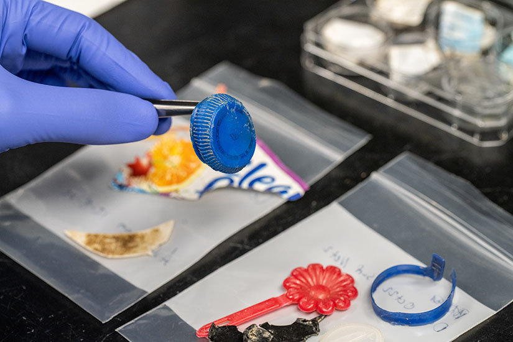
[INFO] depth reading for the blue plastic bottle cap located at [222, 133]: 14.0 inches
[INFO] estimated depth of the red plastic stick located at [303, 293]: 14.8 inches
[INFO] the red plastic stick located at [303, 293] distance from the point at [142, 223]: 3.3 inches
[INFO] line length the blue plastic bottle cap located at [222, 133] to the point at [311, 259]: 2.8 inches
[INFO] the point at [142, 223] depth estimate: 16.5 inches
